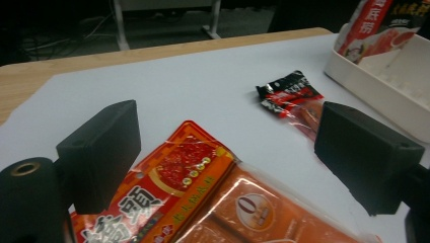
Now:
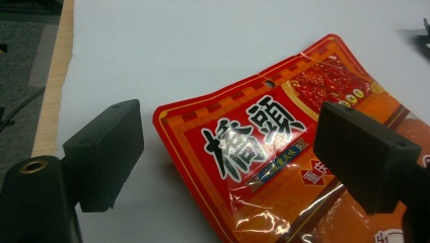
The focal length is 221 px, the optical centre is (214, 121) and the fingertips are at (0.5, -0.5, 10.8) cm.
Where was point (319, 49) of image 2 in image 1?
[179, 133]
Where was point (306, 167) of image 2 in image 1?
[157, 233]
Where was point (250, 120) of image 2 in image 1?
[120, 210]
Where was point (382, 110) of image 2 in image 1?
[219, 169]
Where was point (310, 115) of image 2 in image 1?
[167, 191]
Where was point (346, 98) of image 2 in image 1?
[196, 168]
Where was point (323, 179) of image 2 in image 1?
[164, 239]
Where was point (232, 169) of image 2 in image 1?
out of view
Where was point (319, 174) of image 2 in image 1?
[164, 236]
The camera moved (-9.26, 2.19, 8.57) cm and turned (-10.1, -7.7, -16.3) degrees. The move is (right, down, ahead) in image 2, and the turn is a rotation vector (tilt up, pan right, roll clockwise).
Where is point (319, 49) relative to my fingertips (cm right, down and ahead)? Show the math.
Match in image 1: (179, 133)
Lens distortion: small
Without the rotation = (179, 133) rotated by (10.1, 7.7, 16.3) degrees = (212, 88)
Disparity in x = 212 − 319 = -107 px
Pixels from centre = 212 − 214 = -2 px
Depth = (focal length × move right − pixels from centre × move ahead) ÷ disparity = (221 × (-9.26) − (-2) × 8.57) ÷ (-107) = (-2046.46 − (-17.14)) ÷ (-107) = -2029.32 ÷ (-107) = 19.0 cm
Right of the camera = (x − centre x) × depth ÷ focal length = (319 − 214) × 19.0 ÷ 221 = 9.0 cm
Down from the camera = (y − centre y) × depth ÷ focal length = (49 − 121) × 19.0 ÷ 221 = -6.2 cm
From the fingertips = (right, down, depth) − fingertips = (9.0, -6.2, 19.0) − (0.5, -0.5, 10.8) = (8.5, -5.7, 8.2) cm
If I closed now, would that point be between the fingertips? no
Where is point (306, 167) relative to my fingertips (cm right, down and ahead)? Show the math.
Match in image 1: (157, 233)
Lens distortion: small
Without the rotation = (157, 233) rotated by (10.1, 7.7, 16.3) degrees = (169, 171)
Disparity in x = 169 − 306 = -137 px
Pixels from centre = 169 − 214 = -45 px
Depth = (focal length × move right − pixels from centre × move ahead) ÷ disparity = (221 × (-9.26) − (-45) × 8.57) ÷ (-137) = (-2046.46 − (-385.65)) ÷ (-137) = -1660.81 ÷ (-137) = 12.1 cm
Right of the camera = (x − centre x) × depth ÷ focal length = (306 − 214) × 12.1 ÷ 221 = 5.0 cm
Down from the camera = (y − centre y) × depth ÷ focal length = (167 − 121) × 12.1 ÷ 221 = 2.5 cm
From the fingertips = (right, down, depth) − fingertips = (5.0, 2.5, 12.1) − (0.5, -0.5, 10.8) = (4.5, 3.0, 1.3) cm
If I closed now, would that point be between the fingertips? no
